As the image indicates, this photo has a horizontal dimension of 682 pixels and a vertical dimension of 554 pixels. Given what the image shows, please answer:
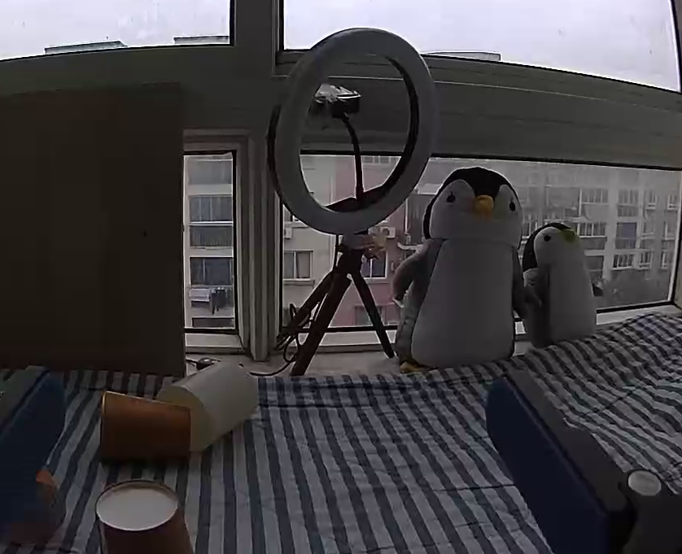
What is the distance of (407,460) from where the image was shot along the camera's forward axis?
47.2 cm

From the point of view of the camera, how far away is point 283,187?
1.776ft

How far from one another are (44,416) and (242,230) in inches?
25.56

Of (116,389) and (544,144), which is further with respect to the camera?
(544,144)

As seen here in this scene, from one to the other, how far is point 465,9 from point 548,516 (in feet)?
2.744

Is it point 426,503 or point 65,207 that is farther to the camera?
point 65,207

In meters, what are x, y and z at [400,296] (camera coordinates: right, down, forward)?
(0.089, 0.030, 0.742)

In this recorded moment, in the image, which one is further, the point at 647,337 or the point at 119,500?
the point at 647,337

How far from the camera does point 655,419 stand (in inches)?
19.78

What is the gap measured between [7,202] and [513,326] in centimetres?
76.0

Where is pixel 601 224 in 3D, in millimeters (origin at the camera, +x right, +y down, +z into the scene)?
(506, -88, 871)

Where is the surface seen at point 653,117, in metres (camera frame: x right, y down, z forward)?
(0.597, -0.274, 0.772)

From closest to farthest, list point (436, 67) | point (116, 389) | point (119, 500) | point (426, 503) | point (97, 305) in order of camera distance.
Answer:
point (119, 500) < point (426, 503) < point (116, 389) < point (97, 305) < point (436, 67)

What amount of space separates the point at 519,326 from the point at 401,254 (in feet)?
0.754

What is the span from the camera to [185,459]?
0.457 m

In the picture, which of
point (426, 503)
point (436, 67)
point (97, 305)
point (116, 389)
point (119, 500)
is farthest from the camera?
point (436, 67)

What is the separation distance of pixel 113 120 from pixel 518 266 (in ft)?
2.021

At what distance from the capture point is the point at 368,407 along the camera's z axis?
58.6 cm

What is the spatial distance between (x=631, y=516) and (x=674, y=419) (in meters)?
0.564

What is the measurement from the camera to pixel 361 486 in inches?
16.99

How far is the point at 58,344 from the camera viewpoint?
2.002 feet

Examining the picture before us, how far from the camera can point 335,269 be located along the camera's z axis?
27.21 inches

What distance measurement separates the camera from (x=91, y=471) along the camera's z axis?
40.7cm
